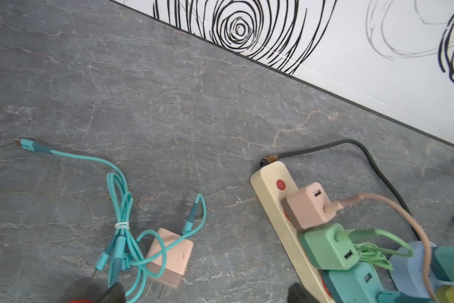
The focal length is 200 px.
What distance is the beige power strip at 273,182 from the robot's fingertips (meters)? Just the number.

0.200

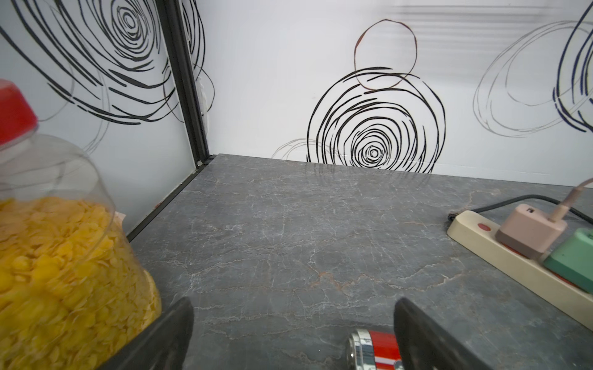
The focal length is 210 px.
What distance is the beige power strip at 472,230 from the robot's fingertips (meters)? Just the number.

0.307

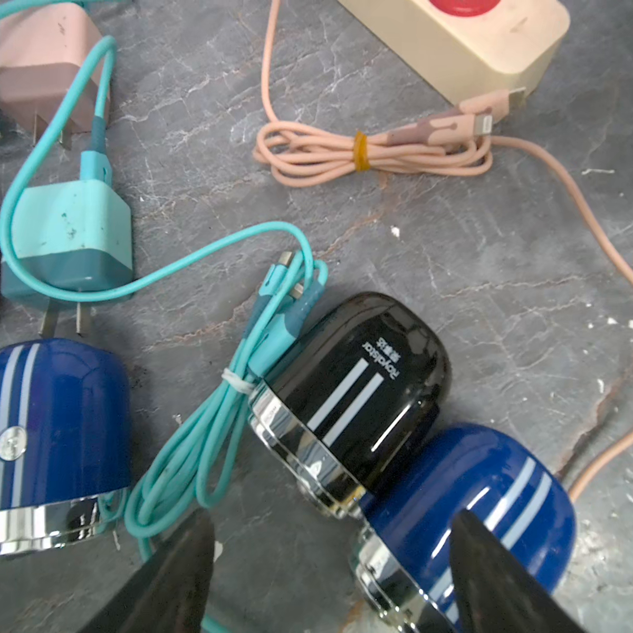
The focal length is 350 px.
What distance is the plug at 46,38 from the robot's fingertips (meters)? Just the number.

0.224

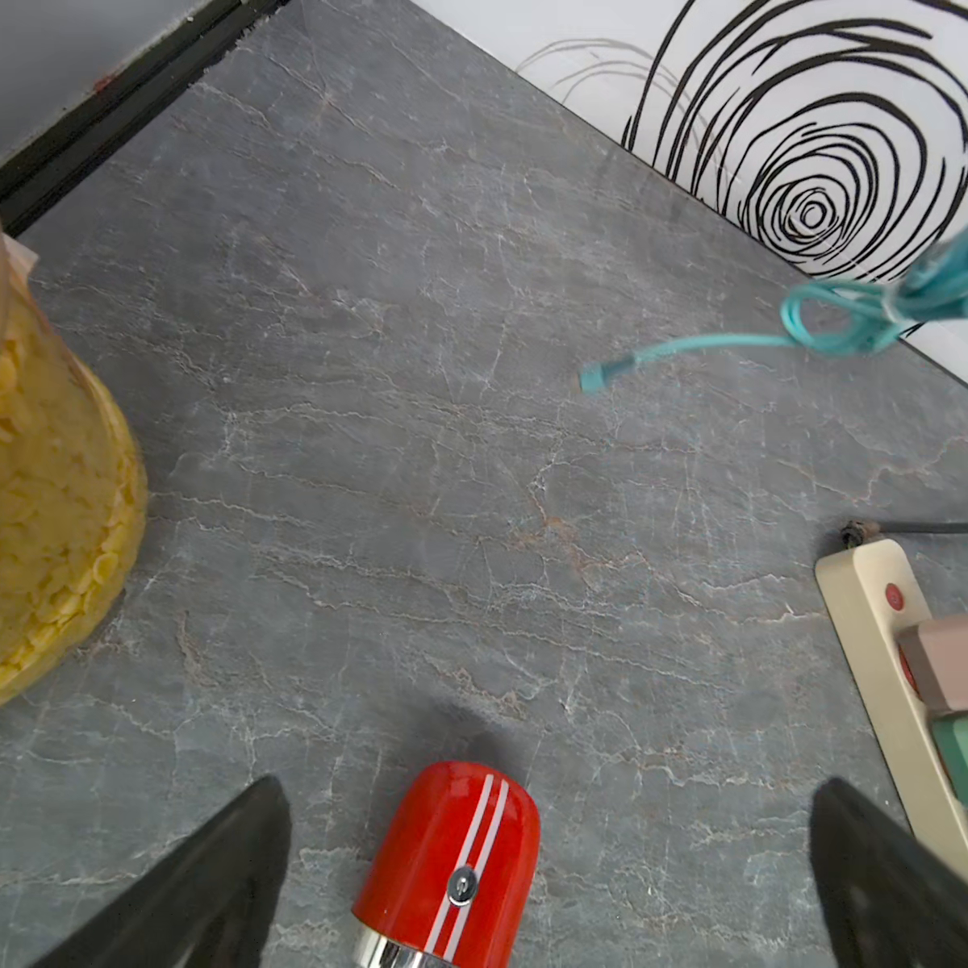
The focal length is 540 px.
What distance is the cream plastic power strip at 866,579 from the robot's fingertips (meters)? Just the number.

0.279

